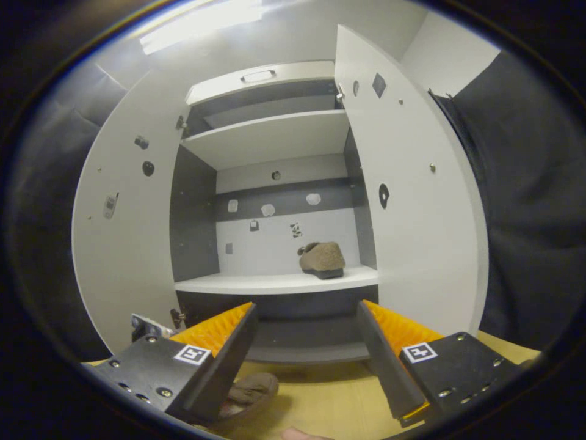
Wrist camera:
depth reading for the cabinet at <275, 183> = 69.1 cm
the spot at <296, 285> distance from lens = 37.6 cm
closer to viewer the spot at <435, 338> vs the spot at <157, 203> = The spot at <435, 338>
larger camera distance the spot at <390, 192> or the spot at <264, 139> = The spot at <264, 139>
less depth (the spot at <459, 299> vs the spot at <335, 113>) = The spot at <459, 299>
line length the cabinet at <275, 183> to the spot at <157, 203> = 41.5 cm
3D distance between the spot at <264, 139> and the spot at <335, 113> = 22.8 cm
